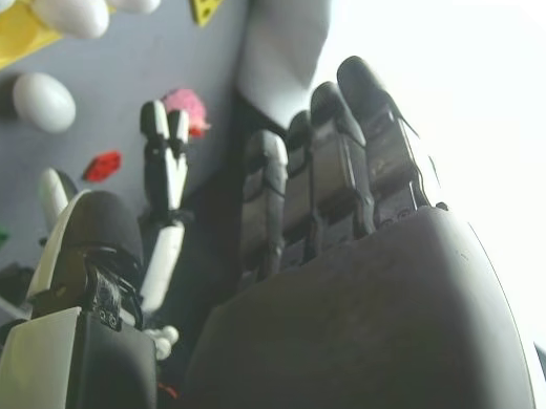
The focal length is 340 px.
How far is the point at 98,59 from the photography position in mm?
331

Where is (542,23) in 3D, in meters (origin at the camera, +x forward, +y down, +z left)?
(0.287, -0.154, -0.228)

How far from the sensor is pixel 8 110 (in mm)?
297

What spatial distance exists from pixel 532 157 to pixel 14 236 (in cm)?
62.9

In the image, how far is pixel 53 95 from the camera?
27.8 cm

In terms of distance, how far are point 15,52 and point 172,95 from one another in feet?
0.800

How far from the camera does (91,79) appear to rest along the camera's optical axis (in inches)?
13.54

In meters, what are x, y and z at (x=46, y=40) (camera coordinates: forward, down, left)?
(0.239, -0.114, 0.157)

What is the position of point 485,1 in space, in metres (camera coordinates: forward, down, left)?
(0.301, -0.179, -0.187)

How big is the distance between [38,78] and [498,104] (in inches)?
16.97

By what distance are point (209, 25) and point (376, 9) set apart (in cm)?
19.5

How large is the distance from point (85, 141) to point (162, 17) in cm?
16.8

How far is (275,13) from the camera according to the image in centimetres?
44.1

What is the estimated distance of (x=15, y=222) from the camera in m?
0.423

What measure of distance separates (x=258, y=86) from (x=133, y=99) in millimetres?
220

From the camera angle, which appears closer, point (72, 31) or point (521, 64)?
point (72, 31)

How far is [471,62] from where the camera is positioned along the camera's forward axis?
1.138 feet

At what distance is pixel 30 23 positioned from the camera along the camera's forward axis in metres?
0.228

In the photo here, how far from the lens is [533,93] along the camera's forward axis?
332 mm

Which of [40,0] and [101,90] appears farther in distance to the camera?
[101,90]

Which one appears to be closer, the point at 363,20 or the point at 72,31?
the point at 72,31
